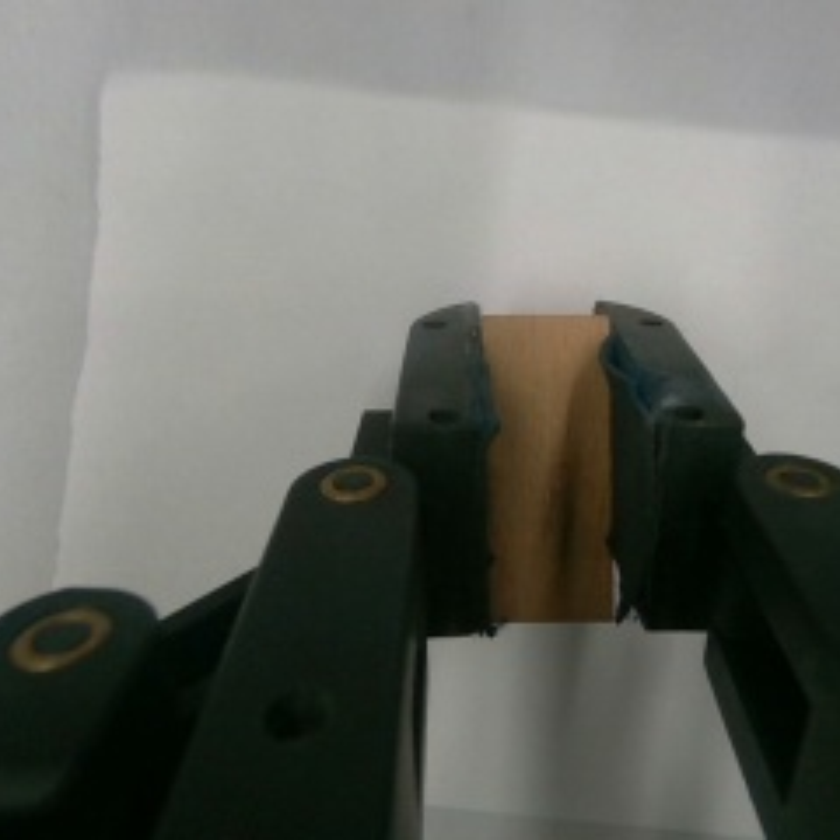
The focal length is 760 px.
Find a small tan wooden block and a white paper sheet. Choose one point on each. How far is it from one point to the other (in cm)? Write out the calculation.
Small tan wooden block: at (551, 446), depth ≈ 9.6 cm
White paper sheet: at (320, 211), depth ≈ 11.4 cm
Offset across the image ≈ 4.8 cm
Depth offset = 11.4 − 9.6 = 1.8 cm
Straight-line distance = √(offset across the image² + depth offset²) = √(4.8² + 1.8²) = 5.1 cm
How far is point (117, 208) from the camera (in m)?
0.115
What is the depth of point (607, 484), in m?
0.096
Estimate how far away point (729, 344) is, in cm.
11.2
